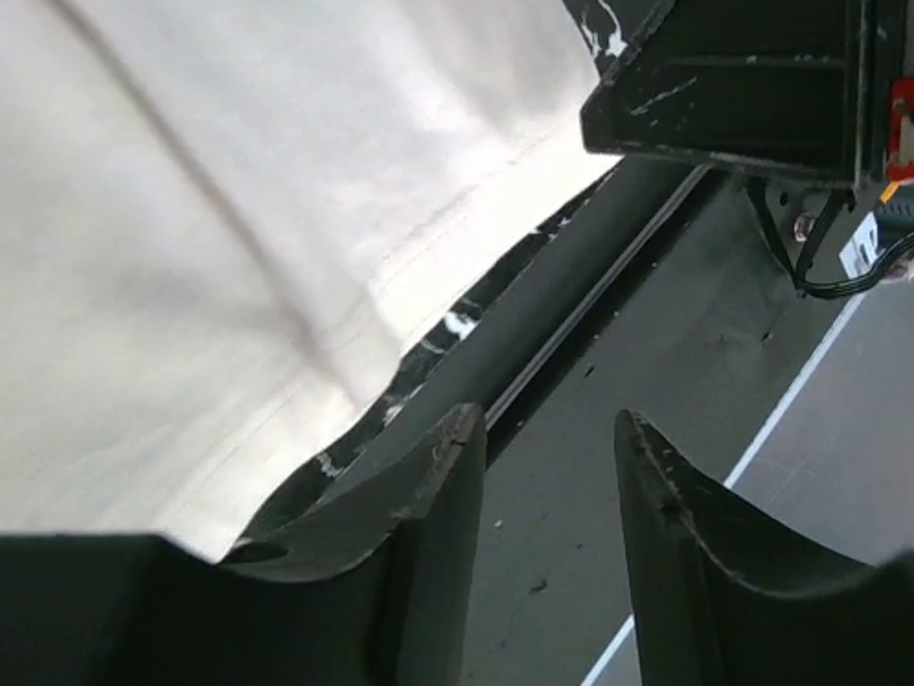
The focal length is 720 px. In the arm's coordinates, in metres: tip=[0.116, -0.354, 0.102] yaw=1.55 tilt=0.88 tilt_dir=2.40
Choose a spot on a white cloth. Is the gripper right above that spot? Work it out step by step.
White cloth: pixel (271, 114)
Going straight down, the gripper lands at: (372, 340)
Offset right in the picture ≈ -0.025 m
Offset up in the picture ≈ 0.064 m
Picture right, in the arm's axes = (cos(yaw), sin(yaw)) = (cos(1.55), sin(1.55)) = (0.021, 1.000)
Picture up, in the arm's axes = (-sin(yaw), cos(yaw)) = (-1.000, 0.021)
Move = offset right × picture right + offset up × picture up = -0.025 × (0.021, 1.000) + 0.064 × (-1.000, 0.021) = (-0.065, -0.024) m
Goal = tip + move = (0.116, -0.354) + (-0.065, -0.024) = (0.051, -0.378) m
Length of the move = √((-0.065)² + (-0.024)²) = 0.069 m
Lined up (within 0.02 m)? 0.069 ≥ 0.02, so no
